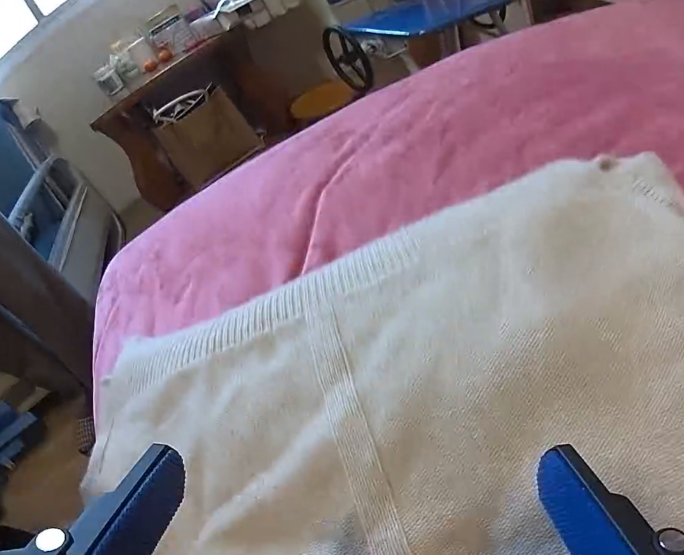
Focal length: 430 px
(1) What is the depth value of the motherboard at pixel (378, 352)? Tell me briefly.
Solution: I can't spot any motherboard.
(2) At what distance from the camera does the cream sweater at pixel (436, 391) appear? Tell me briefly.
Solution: It's roughly 17.0 cm from the lens.
